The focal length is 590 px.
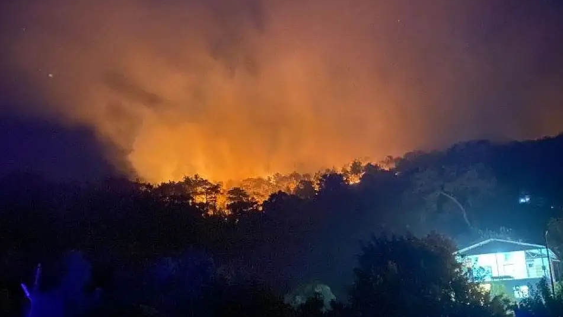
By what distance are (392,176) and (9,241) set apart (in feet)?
101

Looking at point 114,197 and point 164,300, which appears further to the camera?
point 114,197

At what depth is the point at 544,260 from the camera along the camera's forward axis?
104 feet

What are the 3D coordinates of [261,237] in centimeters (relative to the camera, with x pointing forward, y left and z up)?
(4045, 134, -538)

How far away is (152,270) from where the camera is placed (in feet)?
73.7

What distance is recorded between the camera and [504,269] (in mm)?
32793

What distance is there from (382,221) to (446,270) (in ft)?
70.5

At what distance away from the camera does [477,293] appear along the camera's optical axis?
20.5m

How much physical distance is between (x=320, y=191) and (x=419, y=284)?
2561cm

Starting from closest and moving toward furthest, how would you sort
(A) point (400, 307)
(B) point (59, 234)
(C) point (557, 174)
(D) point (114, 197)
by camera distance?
1. (A) point (400, 307)
2. (B) point (59, 234)
3. (D) point (114, 197)
4. (C) point (557, 174)

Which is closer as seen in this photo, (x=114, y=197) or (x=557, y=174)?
(x=114, y=197)

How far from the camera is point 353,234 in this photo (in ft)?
137

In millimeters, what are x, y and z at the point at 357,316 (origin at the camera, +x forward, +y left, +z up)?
(21246, -2723, -5651)

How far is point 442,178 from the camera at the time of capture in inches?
1805

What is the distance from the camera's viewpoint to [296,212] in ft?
142

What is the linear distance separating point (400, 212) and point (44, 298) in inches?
1119

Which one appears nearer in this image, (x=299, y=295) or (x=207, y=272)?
(x=207, y=272)

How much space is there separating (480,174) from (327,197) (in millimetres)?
11875

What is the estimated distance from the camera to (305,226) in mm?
42128

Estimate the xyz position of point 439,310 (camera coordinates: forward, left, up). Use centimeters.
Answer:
(2007, -533, -513)

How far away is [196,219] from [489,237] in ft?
58.5

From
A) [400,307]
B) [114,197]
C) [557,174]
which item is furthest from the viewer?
[557,174]

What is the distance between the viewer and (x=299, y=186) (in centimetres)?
4914
